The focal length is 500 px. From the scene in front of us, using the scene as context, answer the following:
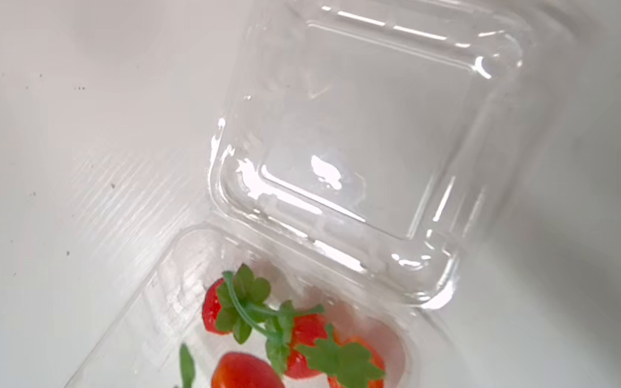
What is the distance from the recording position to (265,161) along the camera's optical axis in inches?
8.76

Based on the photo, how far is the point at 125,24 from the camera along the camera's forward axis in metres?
0.238

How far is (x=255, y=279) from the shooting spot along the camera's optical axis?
0.704ft

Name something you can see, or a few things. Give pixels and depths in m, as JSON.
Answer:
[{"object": "open clamshell", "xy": [365, 120], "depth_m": 0.215}]

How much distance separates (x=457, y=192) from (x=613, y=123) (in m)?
0.052

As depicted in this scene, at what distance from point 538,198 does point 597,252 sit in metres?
0.023

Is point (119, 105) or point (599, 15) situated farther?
point (119, 105)

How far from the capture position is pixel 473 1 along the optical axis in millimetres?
210

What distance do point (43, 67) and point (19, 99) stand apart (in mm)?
24

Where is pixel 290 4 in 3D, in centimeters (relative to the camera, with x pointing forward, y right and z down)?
(22.2, -1.0, -7.8)

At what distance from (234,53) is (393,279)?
0.369 feet

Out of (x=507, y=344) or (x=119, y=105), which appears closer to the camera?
(x=507, y=344)

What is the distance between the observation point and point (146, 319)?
0.231 metres

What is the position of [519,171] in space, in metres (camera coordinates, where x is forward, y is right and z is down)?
(0.207, 0.071, -0.009)

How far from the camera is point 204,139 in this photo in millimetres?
228

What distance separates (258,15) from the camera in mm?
225

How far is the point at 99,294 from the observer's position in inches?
9.35
